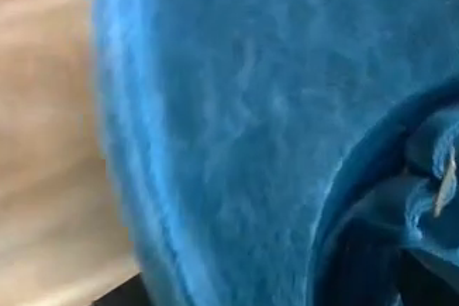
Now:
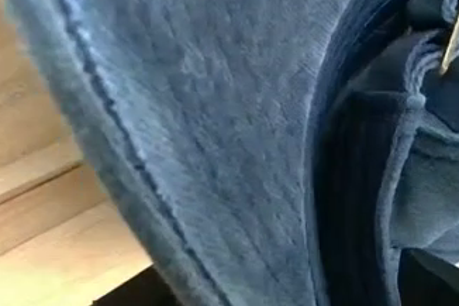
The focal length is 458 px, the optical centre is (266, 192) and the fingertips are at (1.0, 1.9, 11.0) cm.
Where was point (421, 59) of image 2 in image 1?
[418, 202]
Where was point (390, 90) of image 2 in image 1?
[392, 224]
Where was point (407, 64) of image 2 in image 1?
[406, 204]
